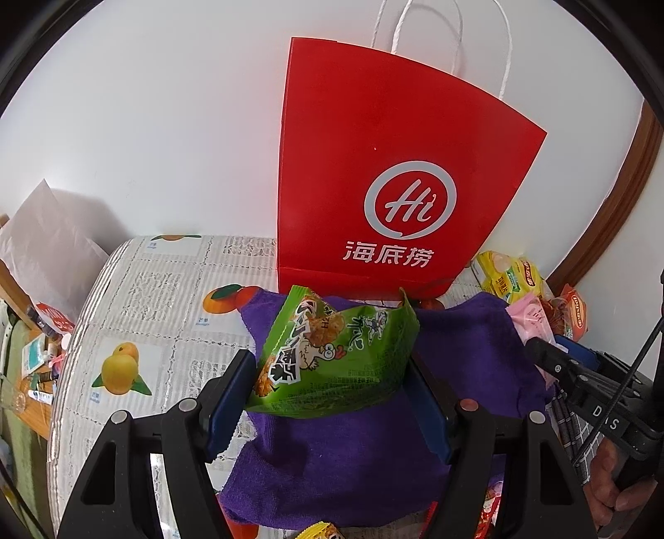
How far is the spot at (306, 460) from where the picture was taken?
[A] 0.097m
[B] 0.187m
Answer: B
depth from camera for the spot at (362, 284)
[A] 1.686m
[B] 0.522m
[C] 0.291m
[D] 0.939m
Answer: C
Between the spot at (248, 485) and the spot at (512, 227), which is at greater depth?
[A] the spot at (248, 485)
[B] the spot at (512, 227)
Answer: B
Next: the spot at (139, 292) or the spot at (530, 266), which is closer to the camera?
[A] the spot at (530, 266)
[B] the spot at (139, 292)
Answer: B
